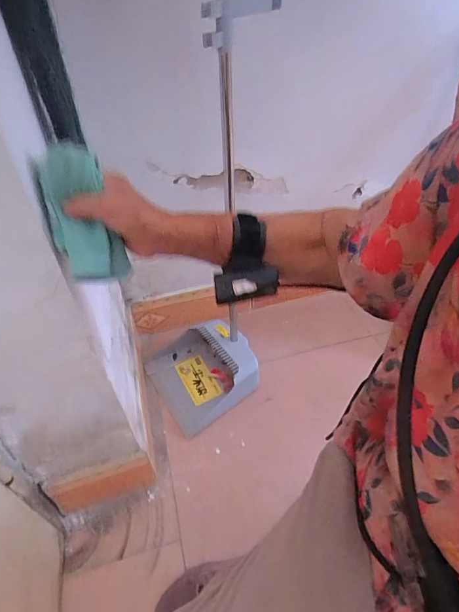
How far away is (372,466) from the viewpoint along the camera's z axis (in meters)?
0.372

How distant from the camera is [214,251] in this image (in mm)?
405

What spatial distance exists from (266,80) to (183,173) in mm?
257

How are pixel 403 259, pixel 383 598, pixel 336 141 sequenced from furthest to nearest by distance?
pixel 336 141 → pixel 383 598 → pixel 403 259

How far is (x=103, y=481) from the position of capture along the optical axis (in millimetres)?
689

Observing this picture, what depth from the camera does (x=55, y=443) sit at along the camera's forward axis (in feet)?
1.953

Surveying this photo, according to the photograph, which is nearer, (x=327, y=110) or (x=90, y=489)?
(x=90, y=489)

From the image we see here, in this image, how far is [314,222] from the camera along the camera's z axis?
0.405 m

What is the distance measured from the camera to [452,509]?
24.3cm

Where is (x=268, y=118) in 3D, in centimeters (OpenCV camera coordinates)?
(7.6, -37.5, 72.3)

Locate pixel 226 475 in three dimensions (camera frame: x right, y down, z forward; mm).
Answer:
(-8, 359, 799)

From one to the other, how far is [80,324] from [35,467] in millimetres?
319

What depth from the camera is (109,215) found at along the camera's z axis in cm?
36.0

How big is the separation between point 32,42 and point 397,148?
0.814 m

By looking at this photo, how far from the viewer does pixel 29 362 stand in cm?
47.3

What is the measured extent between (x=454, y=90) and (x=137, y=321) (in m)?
0.945

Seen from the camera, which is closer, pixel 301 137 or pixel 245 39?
pixel 245 39

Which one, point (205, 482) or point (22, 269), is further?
point (205, 482)

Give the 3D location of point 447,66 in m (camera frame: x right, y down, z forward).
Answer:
(0.467, -0.517, 0.793)

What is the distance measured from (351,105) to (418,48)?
0.509 ft

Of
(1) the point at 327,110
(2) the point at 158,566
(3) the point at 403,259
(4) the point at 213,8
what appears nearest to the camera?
(3) the point at 403,259

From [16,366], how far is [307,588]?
0.406 m

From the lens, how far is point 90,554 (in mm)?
697
